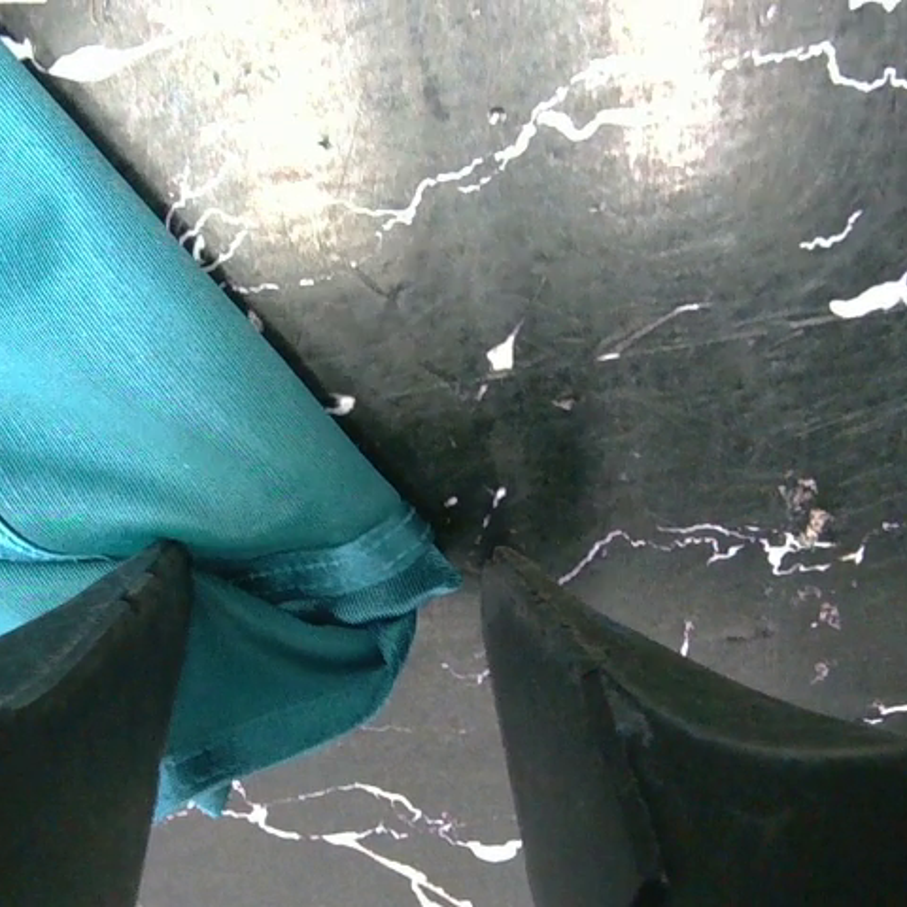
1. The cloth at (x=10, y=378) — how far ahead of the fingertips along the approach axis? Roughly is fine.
2 centimeters.
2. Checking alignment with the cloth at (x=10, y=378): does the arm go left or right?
Left.
